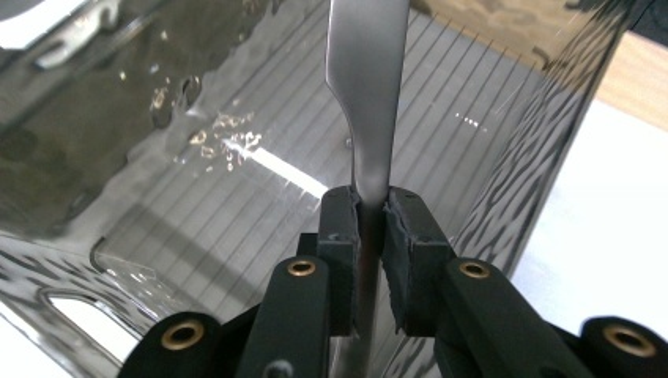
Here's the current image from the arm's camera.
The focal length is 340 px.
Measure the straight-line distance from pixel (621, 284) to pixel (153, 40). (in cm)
24.8 centimeters
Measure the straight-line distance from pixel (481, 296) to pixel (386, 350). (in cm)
11.2 centimeters
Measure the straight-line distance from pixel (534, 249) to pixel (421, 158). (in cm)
7.5 centimeters
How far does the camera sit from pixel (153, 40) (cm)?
14.3 centimeters
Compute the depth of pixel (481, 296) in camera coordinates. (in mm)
61 millimeters
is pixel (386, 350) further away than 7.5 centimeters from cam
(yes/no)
yes
